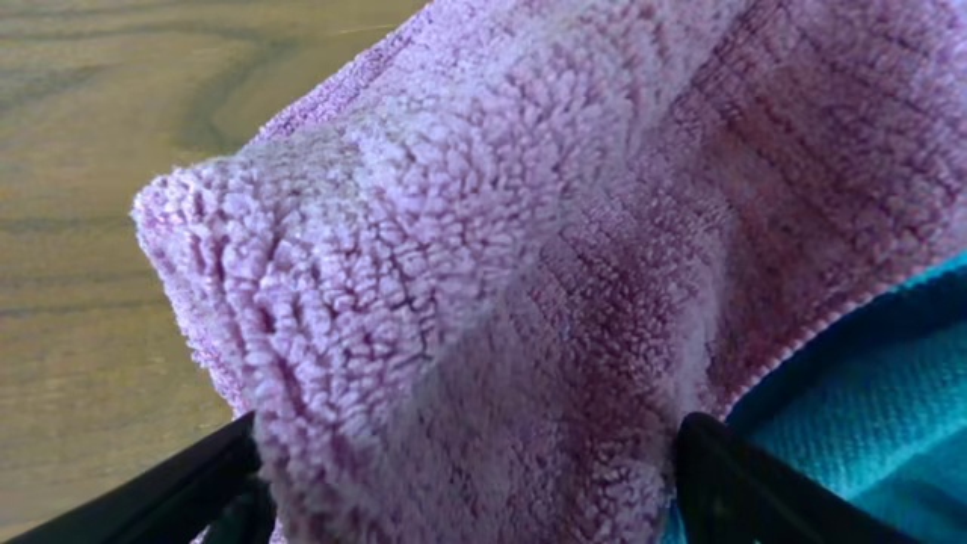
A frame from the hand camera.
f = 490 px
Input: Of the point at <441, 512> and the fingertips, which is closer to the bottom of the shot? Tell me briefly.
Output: The point at <441, 512> is closer to the bottom edge than the fingertips.
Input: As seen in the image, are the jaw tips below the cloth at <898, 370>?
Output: Yes.
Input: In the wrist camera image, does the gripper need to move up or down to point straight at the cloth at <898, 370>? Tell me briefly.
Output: Looks like up.
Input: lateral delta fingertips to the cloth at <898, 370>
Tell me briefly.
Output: For the cloth at <898, 370>: 0.083m right.
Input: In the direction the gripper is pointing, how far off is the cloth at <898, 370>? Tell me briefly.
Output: Approximately 0.008m.
